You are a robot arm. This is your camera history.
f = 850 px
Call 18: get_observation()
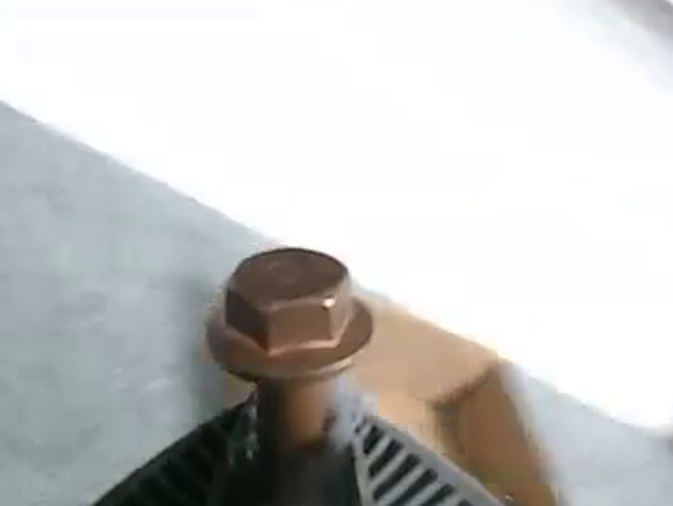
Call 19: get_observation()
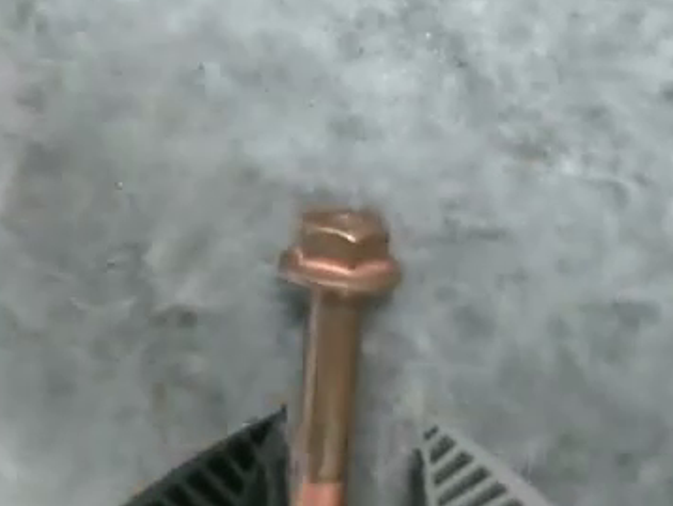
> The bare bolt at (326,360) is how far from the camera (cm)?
14.2 centimetres
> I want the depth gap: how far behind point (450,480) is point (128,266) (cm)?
5.4 centimetres
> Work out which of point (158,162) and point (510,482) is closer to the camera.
Point (510,482)
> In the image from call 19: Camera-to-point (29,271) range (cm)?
17.5 centimetres
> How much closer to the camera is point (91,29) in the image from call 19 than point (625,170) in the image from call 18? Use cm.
37.6 centimetres
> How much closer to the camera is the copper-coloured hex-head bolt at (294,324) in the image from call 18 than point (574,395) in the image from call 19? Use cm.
3.1 centimetres
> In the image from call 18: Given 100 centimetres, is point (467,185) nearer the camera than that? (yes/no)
Yes
